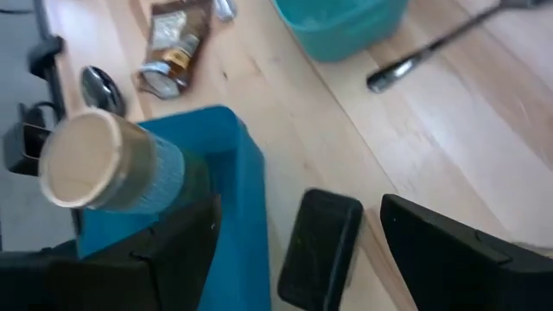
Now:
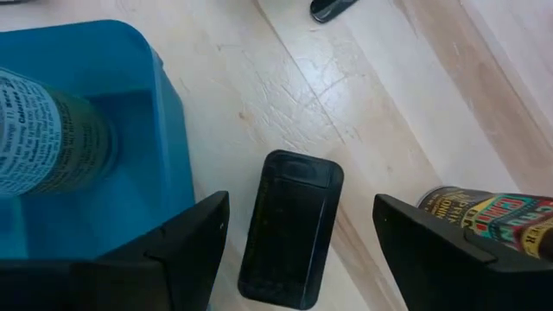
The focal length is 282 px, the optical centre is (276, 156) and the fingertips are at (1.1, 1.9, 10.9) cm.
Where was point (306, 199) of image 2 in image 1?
[330, 224]
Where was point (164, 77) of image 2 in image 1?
[248, 138]
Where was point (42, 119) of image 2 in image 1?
[175, 166]
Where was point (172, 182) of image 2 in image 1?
[243, 210]
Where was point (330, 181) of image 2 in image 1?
[348, 212]
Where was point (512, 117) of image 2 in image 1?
out of view
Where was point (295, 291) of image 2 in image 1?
[320, 299]
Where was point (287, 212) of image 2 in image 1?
[315, 234]
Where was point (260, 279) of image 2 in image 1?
[292, 286]
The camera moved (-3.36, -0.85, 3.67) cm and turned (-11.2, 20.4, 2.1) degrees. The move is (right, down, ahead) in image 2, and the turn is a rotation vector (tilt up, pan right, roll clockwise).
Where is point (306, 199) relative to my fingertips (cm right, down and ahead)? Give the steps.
In image 1: (330, 224)
Lens distortion: small
Corrected for the turn = (330, 224) rotated by (11.2, -20.4, -2.1) degrees = (230, 167)
Disparity in x = 230 - 306 = -76 px
Pixels from centre = 230 - 276 = -46 px
Depth = (focal length * move right - pixels from centre * move ahead) / disparity = (282 * (-3.36) - (-46) * 3.67) / (-76) = (-947.52 - (-168.82)) / (-76) = -778.7 / (-76) = 10.2 cm
Right of the camera = (x - centre x) * depth / focal length = (306 - 276) * 10.2 / 282 = 1.1 cm
Down from the camera = (y - centre y) * depth / focal length = (199 - 156) * 10.2 / 282 = 1.6 cm
Offset = (right, down, depth) - fingertips = (1.1, 1.6, 10.2) - (1.1, 1.9, 10.9) = (0.0, -0.3, -0.7) cm
Would the fingertips close on that exact spot? yes
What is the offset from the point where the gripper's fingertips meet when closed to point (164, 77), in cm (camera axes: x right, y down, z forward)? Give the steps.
In image 1: (248, 138)
Lens distortion: small
Corrected for the turn = (248, 138) rotated by (11.2, -20.4, -2.1) degrees = (133, 79)
Disparity in x = 133 - 164 = -31 px
Pixels from centre = 133 - 276 = -143 px
Depth = (focal length * move right - pixels from centre * move ahead) / disparity = (282 * (-3.36) - (-143) * 3.67) / (-31) = (-947.52 - (-524.81)) / (-31) = -422.71 / (-31) = 13.6 cm
Right of the camera = (x - centre x) * depth / focal length = (164 - 276) * 13.6 / 282 = -5.4 cm
Down from the camera = (y - centre y) * depth / focal length = (77 - 156) * 13.6 / 282 = -3.8 cm
Offset = (right, down, depth) - fingertips = (-5.4, -3.8, 13.6) - (1.1, 1.9, 10.9) = (-6.5, -5.7, 2.7) cm
Would the fingertips close on that exact spot? no
